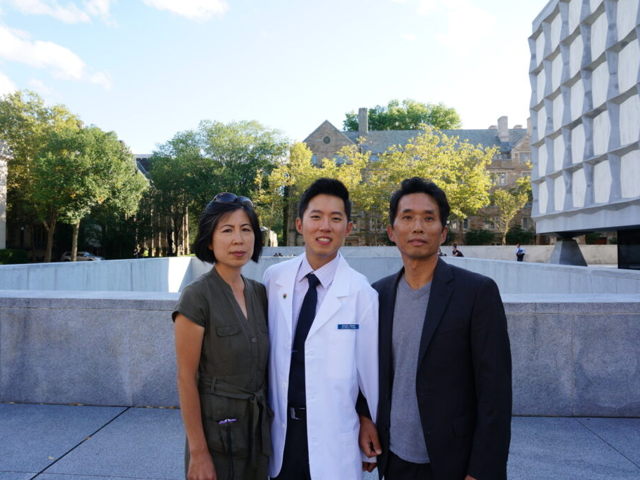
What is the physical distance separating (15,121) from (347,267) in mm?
50712

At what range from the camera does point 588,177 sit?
17.8m

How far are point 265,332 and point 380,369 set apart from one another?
57 centimetres

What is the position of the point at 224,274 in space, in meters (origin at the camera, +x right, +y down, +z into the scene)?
(-0.46, 0.17, 2.45)

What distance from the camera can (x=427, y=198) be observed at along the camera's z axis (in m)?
2.39

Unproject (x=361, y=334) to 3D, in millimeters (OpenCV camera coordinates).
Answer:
(197, 447, 2419)

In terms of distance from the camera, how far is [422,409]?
221cm

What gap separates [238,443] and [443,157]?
46.3 m

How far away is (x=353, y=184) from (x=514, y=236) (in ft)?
68.4

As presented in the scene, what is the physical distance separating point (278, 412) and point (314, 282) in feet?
2.08

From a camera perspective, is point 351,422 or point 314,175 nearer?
point 351,422

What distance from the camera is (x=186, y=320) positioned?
2.21 meters

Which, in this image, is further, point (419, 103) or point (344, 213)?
point (419, 103)

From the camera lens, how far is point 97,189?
4006 centimetres

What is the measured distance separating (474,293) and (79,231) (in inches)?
2061

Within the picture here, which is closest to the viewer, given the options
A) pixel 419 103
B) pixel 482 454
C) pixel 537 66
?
pixel 482 454

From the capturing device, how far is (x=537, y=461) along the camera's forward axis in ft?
12.7

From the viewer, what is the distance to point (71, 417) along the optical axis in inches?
185

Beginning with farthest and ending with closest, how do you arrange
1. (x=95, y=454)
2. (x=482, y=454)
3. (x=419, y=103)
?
(x=419, y=103), (x=95, y=454), (x=482, y=454)

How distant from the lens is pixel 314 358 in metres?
2.34

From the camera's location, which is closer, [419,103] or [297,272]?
[297,272]

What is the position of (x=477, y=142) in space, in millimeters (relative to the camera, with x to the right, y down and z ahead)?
(20191, -12469, 65959)

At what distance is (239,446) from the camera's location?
2290 mm
